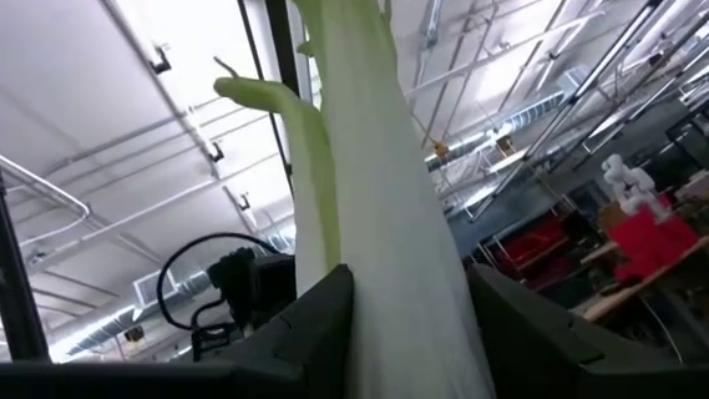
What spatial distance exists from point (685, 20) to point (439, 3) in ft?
11.756

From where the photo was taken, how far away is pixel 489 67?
13.042 ft

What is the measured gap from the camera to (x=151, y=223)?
342.5cm

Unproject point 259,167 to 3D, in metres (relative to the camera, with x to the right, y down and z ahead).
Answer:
(-0.798, -0.265, 3.446)

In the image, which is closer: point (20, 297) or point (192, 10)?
point (20, 297)

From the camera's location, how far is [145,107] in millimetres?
2463

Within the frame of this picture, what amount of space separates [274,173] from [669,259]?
302.6cm

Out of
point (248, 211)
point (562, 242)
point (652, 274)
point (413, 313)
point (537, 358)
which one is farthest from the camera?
point (562, 242)

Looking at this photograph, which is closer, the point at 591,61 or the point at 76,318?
the point at 76,318

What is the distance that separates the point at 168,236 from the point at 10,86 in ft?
6.159

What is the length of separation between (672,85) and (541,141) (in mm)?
1767

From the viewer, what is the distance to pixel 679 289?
303.8 cm

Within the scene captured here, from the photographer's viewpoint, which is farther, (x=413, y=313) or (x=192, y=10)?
(x=192, y=10)

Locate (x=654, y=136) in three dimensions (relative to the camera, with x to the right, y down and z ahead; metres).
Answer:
(3.822, -0.801, 4.951)

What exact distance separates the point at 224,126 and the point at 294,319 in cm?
301.7

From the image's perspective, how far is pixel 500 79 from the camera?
4257 mm

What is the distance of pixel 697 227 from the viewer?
9.626ft

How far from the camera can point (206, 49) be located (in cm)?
230.0

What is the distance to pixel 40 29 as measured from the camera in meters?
1.852

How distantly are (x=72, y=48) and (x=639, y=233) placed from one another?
344.3 cm

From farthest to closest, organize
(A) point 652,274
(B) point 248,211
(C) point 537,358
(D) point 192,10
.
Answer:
1. (B) point 248,211
2. (A) point 652,274
3. (D) point 192,10
4. (C) point 537,358

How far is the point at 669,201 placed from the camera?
10.143 ft

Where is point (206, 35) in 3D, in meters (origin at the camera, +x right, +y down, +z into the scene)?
(-0.802, -0.886, 2.226)
